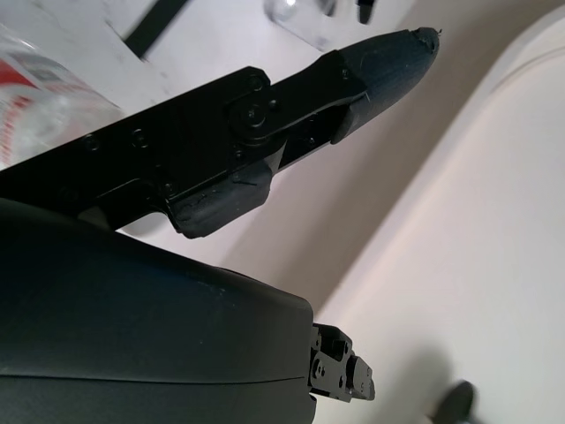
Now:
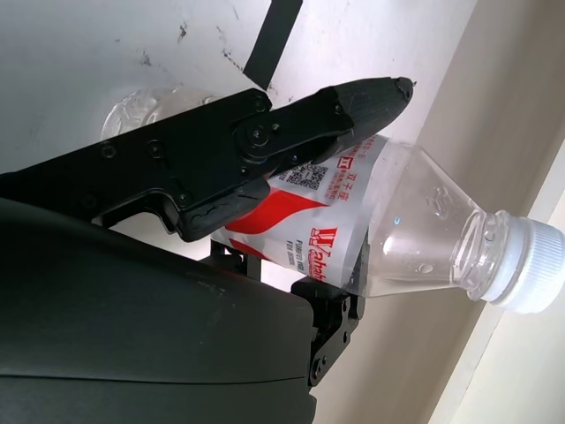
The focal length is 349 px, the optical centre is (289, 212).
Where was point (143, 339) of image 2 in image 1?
on the gripper
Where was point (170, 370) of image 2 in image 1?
on the gripper
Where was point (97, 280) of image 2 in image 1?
on the gripper
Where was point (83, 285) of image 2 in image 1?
on the gripper
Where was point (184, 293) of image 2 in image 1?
on the gripper
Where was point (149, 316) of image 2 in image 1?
on the gripper
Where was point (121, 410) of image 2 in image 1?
on the gripper
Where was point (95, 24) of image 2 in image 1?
out of view
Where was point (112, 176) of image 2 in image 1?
on the gripper
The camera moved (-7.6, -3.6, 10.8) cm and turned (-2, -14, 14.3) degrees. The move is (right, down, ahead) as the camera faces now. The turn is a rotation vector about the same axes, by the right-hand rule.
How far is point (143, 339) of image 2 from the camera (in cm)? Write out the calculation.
Match in image 1: it moves with the camera, so can't triangulate
Estimated depth: about 5.8 cm
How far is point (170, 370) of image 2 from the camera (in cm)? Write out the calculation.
Match in image 1: it moves with the camera, so can't triangulate
Estimated depth: about 6.2 cm
